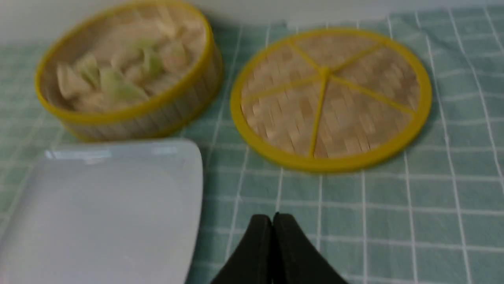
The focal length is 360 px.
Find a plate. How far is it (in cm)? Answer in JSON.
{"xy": [104, 225], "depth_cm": 42.7}
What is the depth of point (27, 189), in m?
0.456
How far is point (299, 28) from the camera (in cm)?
57.8
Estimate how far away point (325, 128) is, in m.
0.425
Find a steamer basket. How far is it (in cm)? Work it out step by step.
Position in the image: (152, 118)
Endpoints: (44, 107), (214, 44)
Size in the image = √((214 - 44)² + (107 - 44)²) = 181 px
Real size ≈ 23.8 cm
Distance from the camera = focal length · real size / size in the image = 360 · 23.8 / 181 = 47.3 cm
